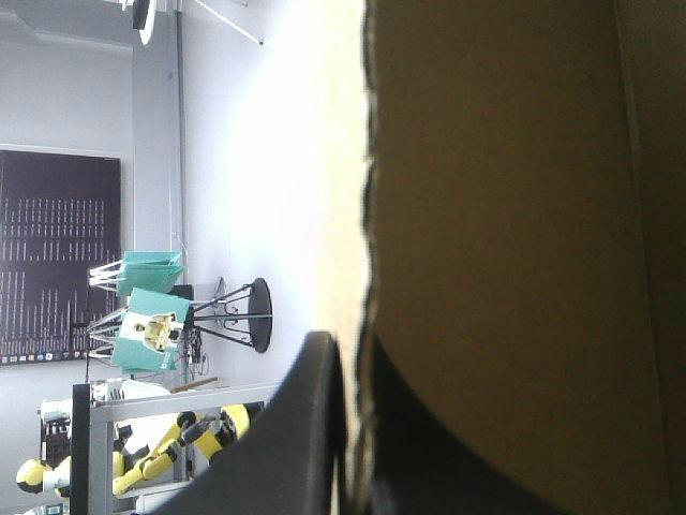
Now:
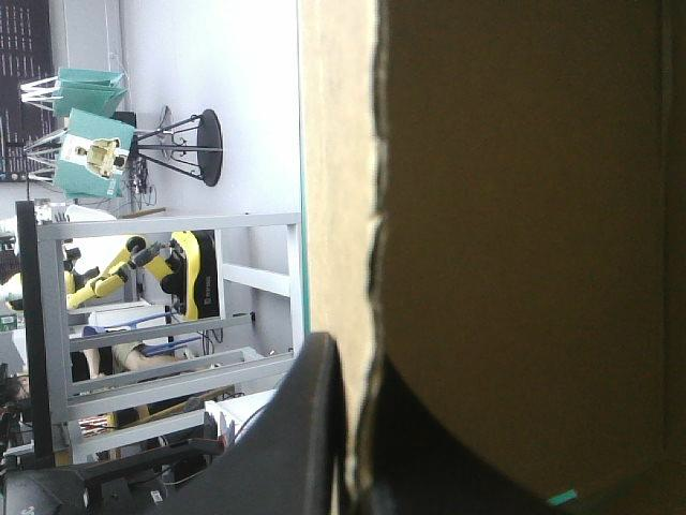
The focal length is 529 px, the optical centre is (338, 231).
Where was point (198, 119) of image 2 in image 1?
[250, 288]
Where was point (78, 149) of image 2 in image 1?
[137, 326]
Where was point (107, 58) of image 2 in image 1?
[169, 237]
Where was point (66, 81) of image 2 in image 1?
[130, 263]
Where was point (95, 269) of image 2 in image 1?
[145, 448]
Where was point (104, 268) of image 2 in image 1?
[154, 447]
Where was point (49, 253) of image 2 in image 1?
[100, 436]
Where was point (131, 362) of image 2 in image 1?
out of view
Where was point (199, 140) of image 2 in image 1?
[250, 307]
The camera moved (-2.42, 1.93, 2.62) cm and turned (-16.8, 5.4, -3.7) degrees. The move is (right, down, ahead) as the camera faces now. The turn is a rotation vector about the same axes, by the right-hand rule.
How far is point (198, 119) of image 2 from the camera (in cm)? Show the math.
Match in image 1: (250, 288)
Lens distortion: small
With the camera's turn undone = (250, 288) rotated by (16.8, -5.4, 3.7) degrees = (197, 123)
Shift in y = 123 − 119 = 4 px, too small to triangulate
Depth by eye ≈ 356.2 cm
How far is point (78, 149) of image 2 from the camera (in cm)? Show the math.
Match in image 1: (137, 326)
Lens distortion: small
With the camera's turn undone = (137, 326) rotated by (16.8, -5.4, 3.7) degrees = (78, 155)
Shift in y = 155 − 149 = 6 px, too small to triangulate
Depth by eye ≈ 327.4 cm
